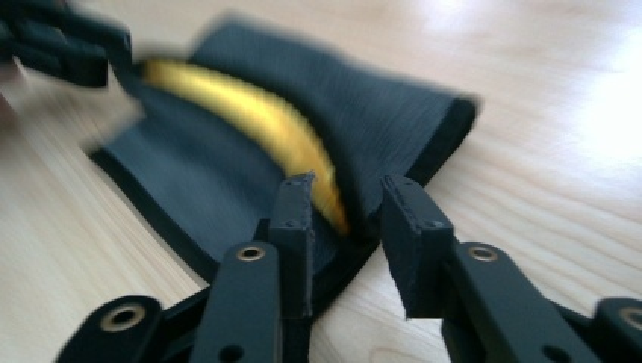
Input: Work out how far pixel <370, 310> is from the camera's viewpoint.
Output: 14.2 centimeters
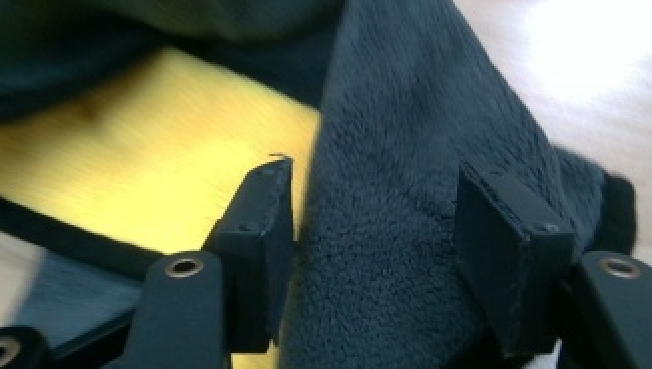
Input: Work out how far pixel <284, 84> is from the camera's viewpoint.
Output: 18.5 centimeters
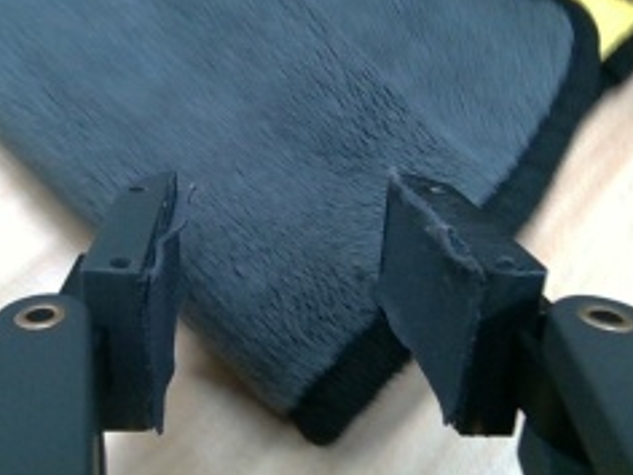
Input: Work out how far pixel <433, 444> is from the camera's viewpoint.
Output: 13.0 centimeters
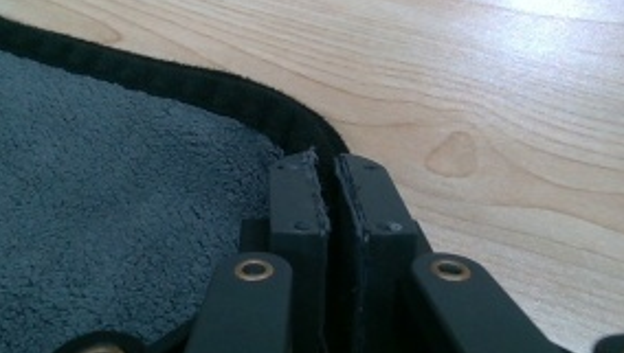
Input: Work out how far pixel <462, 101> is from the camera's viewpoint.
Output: 13.4 centimeters
